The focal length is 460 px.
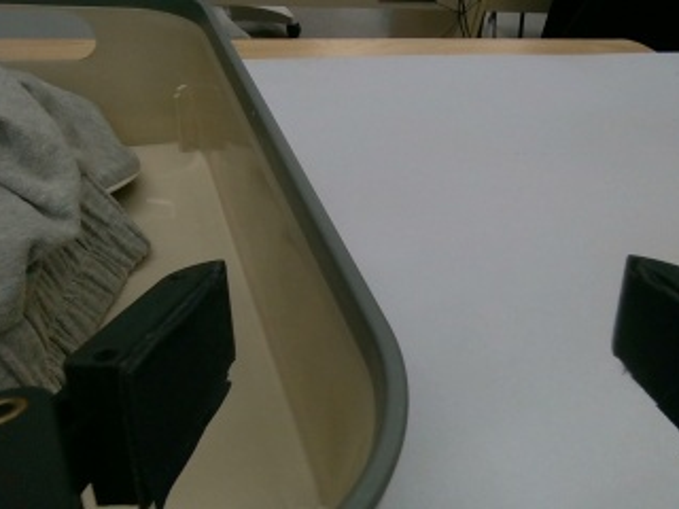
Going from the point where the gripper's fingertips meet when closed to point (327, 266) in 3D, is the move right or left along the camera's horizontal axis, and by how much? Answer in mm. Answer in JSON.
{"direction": "left", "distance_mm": 22}

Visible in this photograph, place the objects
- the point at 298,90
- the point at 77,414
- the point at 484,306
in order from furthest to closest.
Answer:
1. the point at 298,90
2. the point at 484,306
3. the point at 77,414

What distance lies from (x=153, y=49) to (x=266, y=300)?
6.14 inches

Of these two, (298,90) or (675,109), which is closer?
(298,90)

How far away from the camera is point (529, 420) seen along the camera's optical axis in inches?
7.29

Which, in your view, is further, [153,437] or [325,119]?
[325,119]

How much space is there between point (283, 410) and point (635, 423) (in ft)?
0.491

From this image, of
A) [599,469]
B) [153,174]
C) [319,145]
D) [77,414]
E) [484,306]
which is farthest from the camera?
[319,145]

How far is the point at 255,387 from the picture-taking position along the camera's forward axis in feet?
0.607

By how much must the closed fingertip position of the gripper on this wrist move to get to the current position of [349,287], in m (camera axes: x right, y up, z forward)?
(-0.016, -0.001, 0.000)

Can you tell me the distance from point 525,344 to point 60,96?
9.91 inches

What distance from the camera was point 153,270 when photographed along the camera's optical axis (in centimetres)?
22.0

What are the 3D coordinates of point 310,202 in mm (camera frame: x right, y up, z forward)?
(-8, 15, 131)

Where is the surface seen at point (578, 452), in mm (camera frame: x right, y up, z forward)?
(96, -80, 177)

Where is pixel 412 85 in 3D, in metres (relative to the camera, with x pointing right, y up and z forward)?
(0.064, 0.148, 0.398)

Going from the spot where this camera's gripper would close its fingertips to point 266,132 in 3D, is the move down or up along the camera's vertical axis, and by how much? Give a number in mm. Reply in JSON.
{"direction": "up", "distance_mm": 49}

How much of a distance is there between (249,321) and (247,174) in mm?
64

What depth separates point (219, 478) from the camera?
6.31 inches

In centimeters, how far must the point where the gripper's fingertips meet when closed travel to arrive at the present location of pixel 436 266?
13.6

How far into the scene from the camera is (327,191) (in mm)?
281

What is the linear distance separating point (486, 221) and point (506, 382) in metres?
0.111

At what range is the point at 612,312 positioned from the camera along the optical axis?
231mm

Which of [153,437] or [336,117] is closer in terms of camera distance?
[153,437]

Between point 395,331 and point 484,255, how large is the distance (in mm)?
78

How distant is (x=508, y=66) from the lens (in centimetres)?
45.8

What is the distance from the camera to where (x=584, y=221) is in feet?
0.940

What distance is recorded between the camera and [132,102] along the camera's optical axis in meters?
0.268
